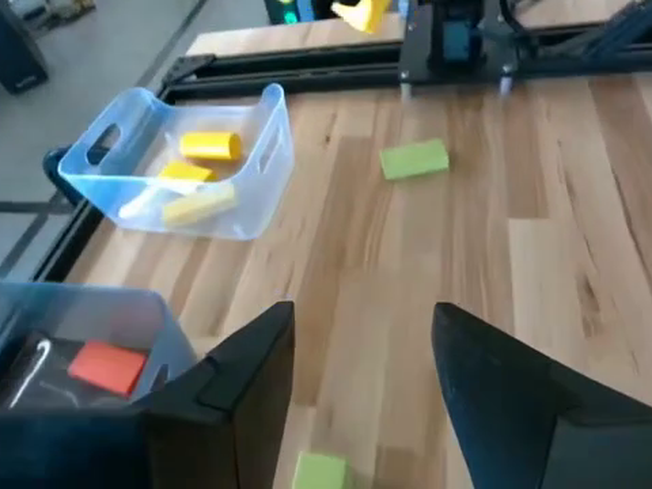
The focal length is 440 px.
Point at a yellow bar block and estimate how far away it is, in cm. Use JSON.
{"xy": [201, 144], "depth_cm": 46.7}
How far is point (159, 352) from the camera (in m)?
0.269
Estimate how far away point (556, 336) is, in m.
0.298
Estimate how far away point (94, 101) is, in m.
2.497
